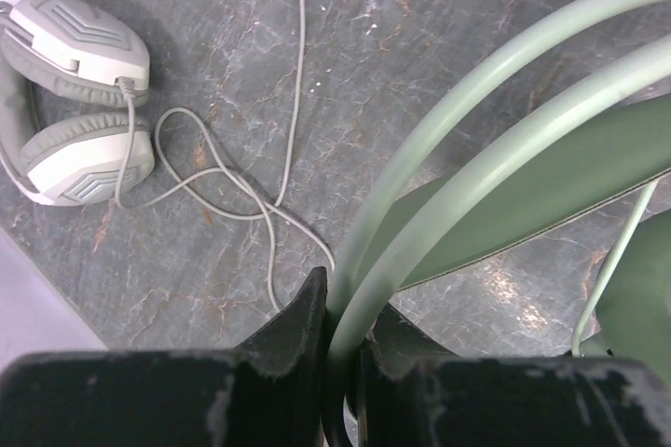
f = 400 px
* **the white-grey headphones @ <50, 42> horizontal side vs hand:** left
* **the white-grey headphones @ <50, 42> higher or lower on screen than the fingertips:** higher
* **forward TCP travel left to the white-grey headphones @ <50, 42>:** 19.6 centimeters
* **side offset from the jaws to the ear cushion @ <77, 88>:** left by 19.2 centimeters
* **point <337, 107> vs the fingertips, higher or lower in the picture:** higher
